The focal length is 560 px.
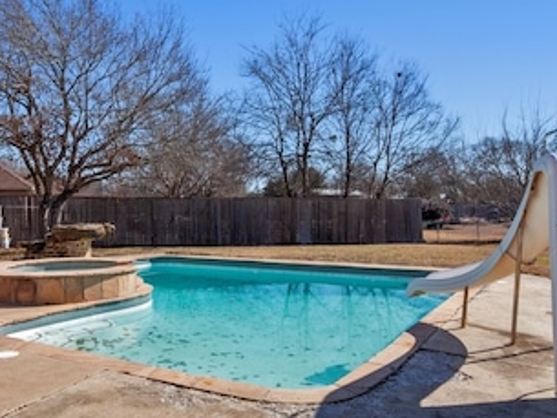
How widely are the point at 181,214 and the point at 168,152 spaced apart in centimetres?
422

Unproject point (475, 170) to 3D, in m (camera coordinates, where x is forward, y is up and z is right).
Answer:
(30.40, 1.94, 10.17)

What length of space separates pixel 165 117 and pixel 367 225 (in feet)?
31.2

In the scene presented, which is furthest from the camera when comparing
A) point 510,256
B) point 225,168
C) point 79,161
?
point 225,168

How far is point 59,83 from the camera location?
48.3 ft

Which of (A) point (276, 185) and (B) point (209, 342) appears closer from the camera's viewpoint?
(B) point (209, 342)

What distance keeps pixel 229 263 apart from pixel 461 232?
1810cm

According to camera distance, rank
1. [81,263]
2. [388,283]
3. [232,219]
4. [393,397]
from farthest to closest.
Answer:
[232,219], [388,283], [81,263], [393,397]

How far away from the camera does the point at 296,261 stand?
48.2 feet

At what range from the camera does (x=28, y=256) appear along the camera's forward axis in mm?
14016

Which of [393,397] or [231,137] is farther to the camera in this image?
[231,137]

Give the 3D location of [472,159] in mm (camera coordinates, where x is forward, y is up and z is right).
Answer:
(31185, 2574, 10230)

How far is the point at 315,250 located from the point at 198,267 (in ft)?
16.0

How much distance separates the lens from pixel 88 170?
1600 centimetres

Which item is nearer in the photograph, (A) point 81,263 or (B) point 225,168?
(A) point 81,263

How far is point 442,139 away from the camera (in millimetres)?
29039

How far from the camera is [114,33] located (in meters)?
15.4

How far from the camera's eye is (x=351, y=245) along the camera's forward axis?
2087cm

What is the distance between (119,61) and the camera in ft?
51.0

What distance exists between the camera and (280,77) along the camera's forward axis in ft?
86.3

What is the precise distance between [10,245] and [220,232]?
7.38 m

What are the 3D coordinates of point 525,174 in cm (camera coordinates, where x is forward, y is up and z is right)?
(2284, 130, 949)

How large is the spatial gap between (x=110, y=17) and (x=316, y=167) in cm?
1435
